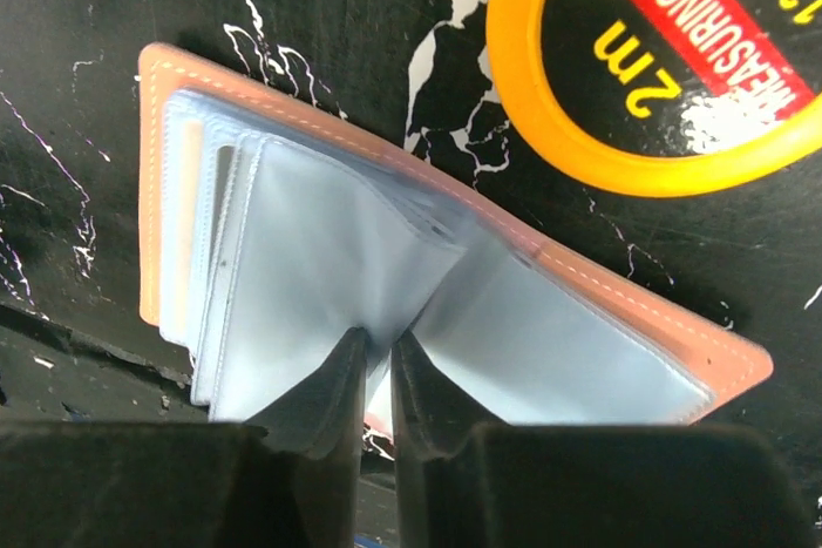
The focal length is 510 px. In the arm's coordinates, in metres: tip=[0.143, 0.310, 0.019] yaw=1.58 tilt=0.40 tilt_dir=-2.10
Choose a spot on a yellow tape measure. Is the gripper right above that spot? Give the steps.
Yellow tape measure: at (677, 87)
Where the gripper would land: (384, 319)
Gap right in the picture ≈ 0.052 m
Gap up in the picture ≈ 0.084 m
Picture right, in the arm's axes = (cos(yaw), sin(yaw)) = (cos(1.58), sin(1.58)) = (-0.009, 1.000)
Picture up, in the arm's axes = (-sin(yaw), cos(yaw)) = (-1.000, -0.009)
Move = gap right × picture right + gap up × picture up = 0.052 × (-0.009, 1.000) + 0.084 × (-1.000, -0.009) = (-0.084, 0.051) m
New position = tip + move = (0.143, 0.310) + (-0.084, 0.051) = (0.059, 0.361) m
Distance to move = √((-0.084)² + 0.051²) = 0.098 m
Lined up (within 0.02 m)? 0.098 ≥ 0.02, so no
